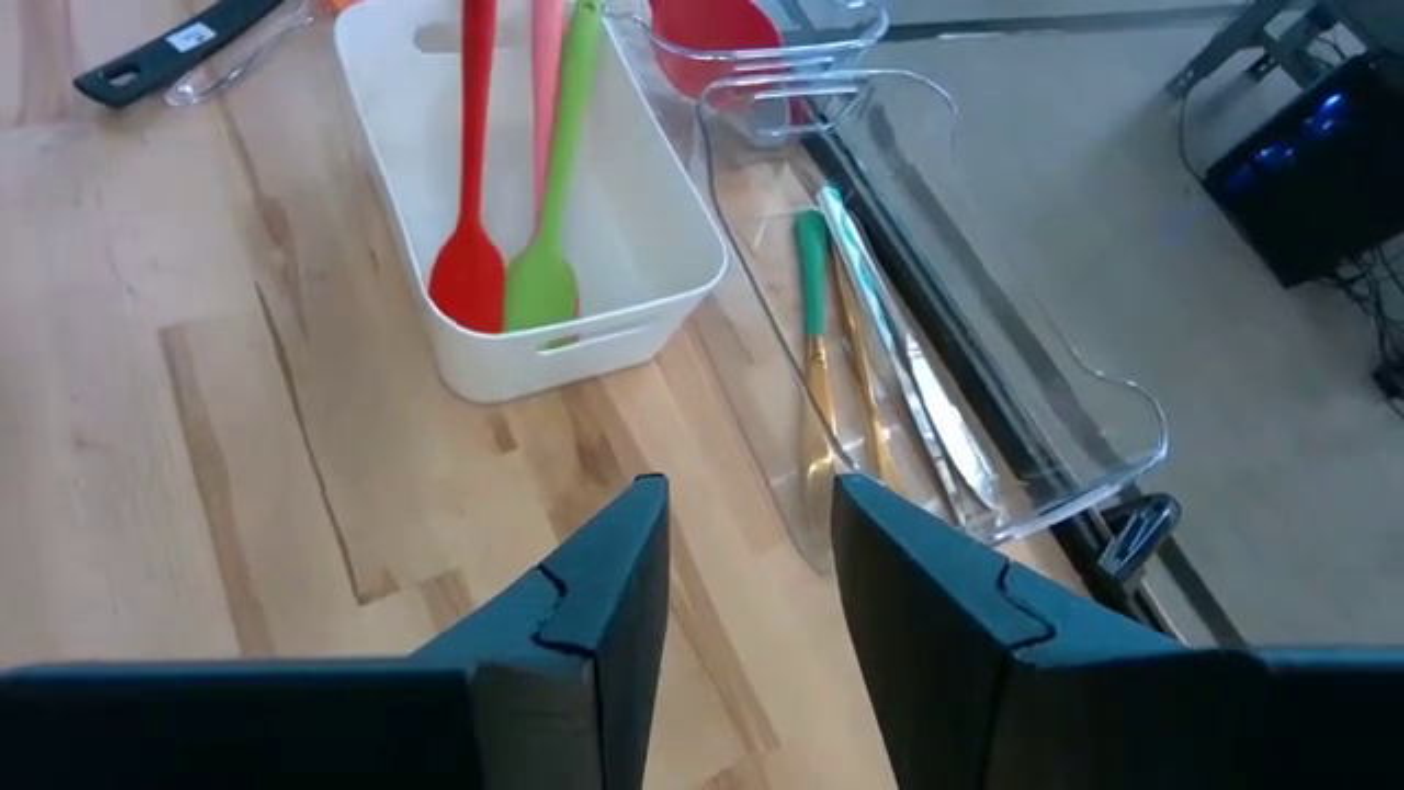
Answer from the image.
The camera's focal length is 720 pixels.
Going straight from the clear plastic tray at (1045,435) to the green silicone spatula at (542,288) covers 31.3 centimeters.
